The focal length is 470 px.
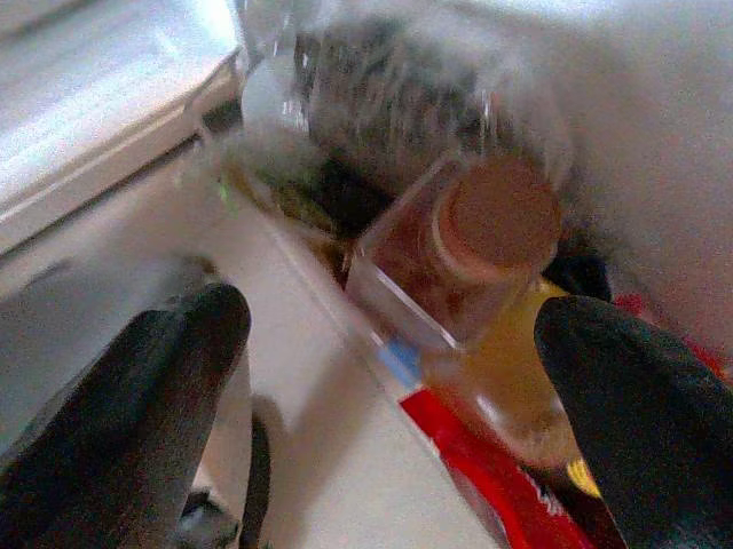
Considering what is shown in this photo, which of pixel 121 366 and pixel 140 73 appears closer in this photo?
pixel 121 366

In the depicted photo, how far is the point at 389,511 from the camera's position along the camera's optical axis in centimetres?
52.9

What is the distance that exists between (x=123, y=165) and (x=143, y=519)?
1.777ft

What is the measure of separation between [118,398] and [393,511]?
53.8cm

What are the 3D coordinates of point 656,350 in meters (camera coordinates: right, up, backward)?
(0.045, -0.013, -0.072)

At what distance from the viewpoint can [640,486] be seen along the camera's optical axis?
0.071m

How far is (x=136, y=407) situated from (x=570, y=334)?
0.248ft

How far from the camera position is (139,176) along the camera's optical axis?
52.5 centimetres

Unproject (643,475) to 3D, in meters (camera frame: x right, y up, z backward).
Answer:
(0.042, -0.031, -0.070)

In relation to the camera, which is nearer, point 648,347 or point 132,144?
point 648,347

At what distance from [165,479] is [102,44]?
522 millimetres

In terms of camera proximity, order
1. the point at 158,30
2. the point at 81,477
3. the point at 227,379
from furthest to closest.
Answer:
the point at 158,30
the point at 227,379
the point at 81,477

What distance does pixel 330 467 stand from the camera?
21.21 inches

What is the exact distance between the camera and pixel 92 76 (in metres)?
0.457

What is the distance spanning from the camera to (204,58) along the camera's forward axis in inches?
19.90

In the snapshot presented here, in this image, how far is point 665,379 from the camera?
0.218 feet

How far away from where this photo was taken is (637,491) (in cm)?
7.2

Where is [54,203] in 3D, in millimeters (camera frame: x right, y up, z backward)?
(-348, 74, -515)

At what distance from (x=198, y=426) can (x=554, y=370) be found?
0.232 ft

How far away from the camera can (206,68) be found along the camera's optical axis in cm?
51.0

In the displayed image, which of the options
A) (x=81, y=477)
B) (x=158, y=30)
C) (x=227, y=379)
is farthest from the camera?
(x=158, y=30)

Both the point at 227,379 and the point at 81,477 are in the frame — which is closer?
the point at 81,477
